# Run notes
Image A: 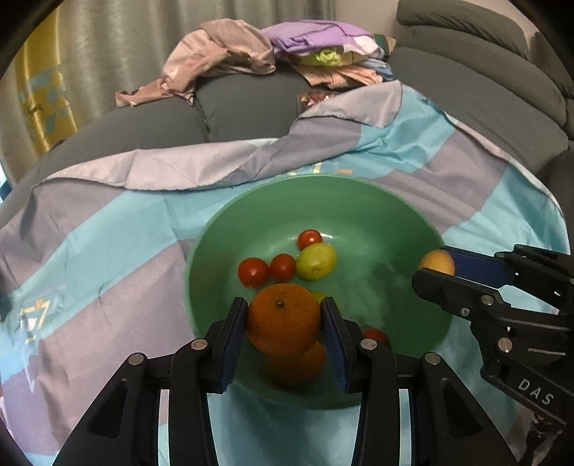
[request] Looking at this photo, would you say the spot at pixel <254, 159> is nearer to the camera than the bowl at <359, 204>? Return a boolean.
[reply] False
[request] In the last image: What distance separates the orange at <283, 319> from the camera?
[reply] 10.2 cm.
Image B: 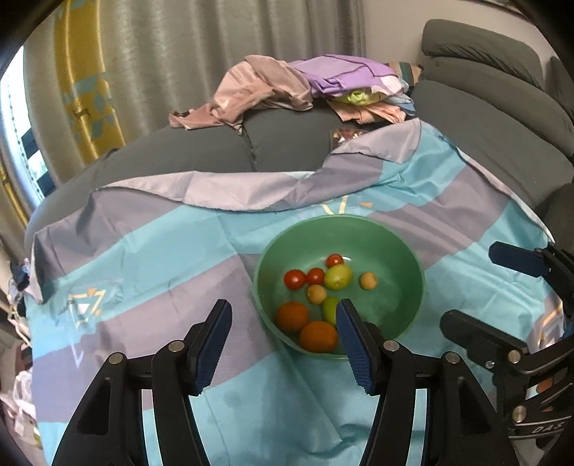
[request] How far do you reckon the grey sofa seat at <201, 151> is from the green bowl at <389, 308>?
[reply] 50.7 cm.
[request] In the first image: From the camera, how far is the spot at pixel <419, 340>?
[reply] 12.8 cm.
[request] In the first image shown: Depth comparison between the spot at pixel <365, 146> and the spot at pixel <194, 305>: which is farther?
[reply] The spot at pixel <365, 146>.
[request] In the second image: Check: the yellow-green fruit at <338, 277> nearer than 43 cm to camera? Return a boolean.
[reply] True
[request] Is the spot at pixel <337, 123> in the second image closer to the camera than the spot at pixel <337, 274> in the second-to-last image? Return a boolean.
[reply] False
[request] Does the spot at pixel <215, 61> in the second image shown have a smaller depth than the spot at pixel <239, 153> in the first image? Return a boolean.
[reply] False
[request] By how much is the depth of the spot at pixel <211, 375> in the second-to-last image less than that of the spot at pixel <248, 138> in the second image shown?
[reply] 44.6 cm.
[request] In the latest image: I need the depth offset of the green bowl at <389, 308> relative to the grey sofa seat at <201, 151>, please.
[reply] -19.1 cm.
